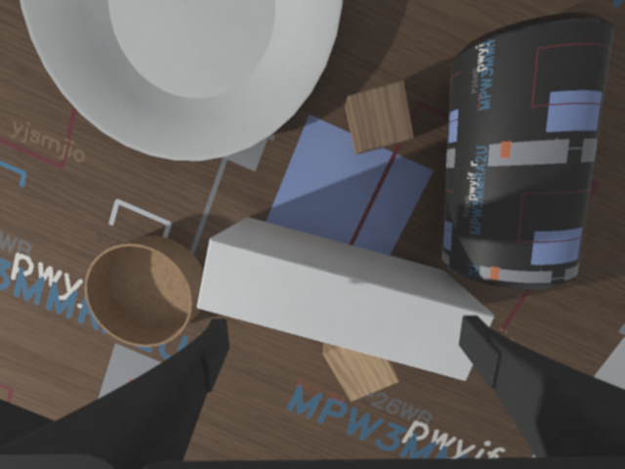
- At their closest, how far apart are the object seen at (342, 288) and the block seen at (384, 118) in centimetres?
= 6.1
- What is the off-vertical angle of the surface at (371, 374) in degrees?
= 90
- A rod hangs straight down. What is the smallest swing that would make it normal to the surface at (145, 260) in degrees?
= 0
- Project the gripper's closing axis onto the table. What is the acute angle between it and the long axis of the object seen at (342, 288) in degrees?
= 16
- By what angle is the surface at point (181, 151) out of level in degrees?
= 25
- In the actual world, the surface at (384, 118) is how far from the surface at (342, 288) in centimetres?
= 9.6
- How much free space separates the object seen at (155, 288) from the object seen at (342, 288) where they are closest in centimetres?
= 2.7
